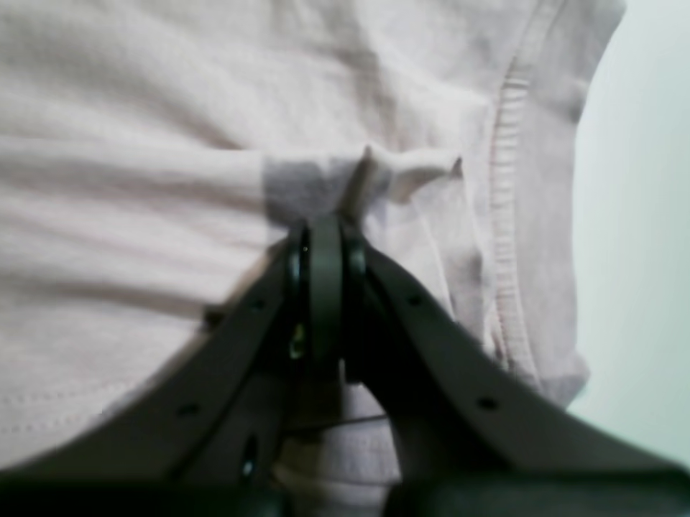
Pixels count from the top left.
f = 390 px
1. Do you have the T-shirt in sight? (Y/N)
Y
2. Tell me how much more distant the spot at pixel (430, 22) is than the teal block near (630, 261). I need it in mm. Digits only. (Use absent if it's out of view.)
absent
